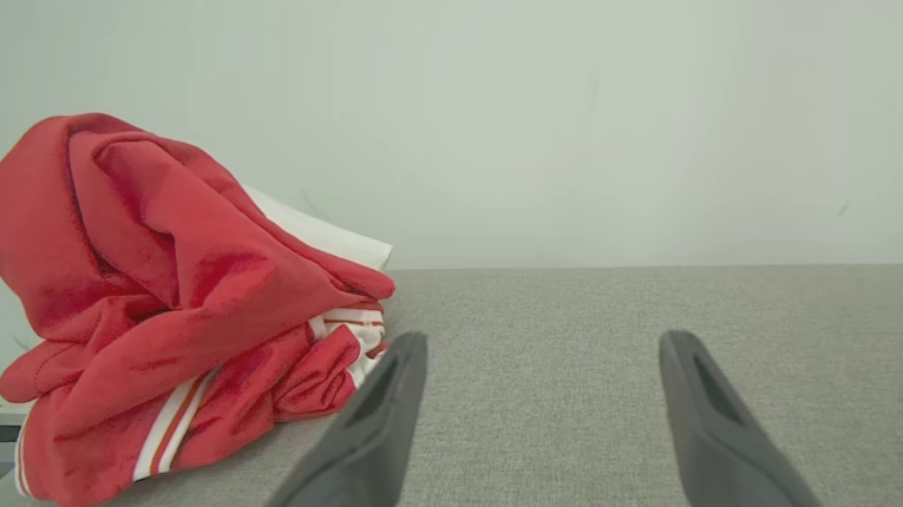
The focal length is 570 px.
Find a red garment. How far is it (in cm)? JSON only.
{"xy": [207, 322], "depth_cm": 25.2}
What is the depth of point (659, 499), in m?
0.245
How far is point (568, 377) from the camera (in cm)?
32.4
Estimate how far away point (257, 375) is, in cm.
27.7
